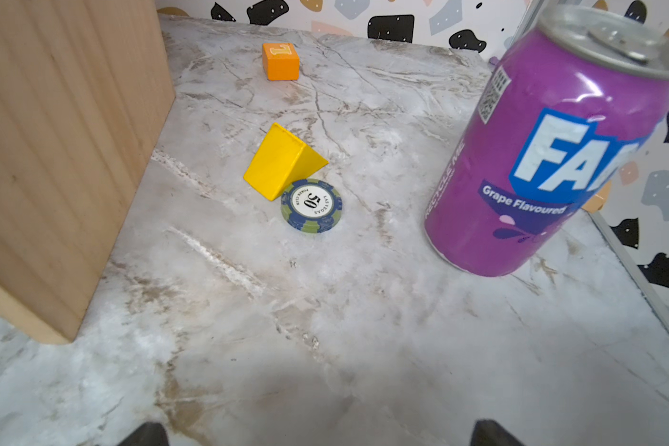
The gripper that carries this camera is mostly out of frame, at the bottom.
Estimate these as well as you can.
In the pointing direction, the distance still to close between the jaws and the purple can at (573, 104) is 64 mm.
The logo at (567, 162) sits 126 mm from the camera.
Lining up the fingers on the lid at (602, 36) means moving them 103 mm to the right and 102 mm up.
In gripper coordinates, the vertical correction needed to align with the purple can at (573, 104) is 81 mm up.
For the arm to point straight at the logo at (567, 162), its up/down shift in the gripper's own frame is 62 mm up.
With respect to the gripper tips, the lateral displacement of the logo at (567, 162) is 96 mm to the right.
